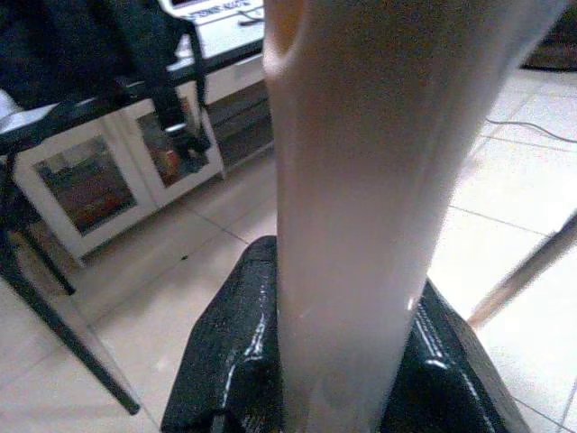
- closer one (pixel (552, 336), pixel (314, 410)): pixel (314, 410)
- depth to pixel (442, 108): 5 cm
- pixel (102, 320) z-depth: 102 cm
